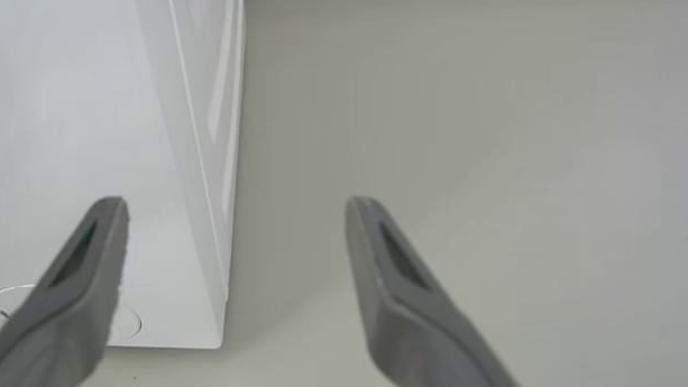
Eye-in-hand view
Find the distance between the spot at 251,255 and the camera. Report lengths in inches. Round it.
21

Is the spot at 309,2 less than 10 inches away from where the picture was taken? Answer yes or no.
no

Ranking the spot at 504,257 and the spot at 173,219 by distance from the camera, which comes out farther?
spot at 504,257

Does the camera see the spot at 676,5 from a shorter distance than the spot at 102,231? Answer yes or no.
no

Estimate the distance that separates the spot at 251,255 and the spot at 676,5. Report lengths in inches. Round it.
27

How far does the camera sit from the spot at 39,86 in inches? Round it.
8

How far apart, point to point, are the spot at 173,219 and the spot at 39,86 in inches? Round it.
4

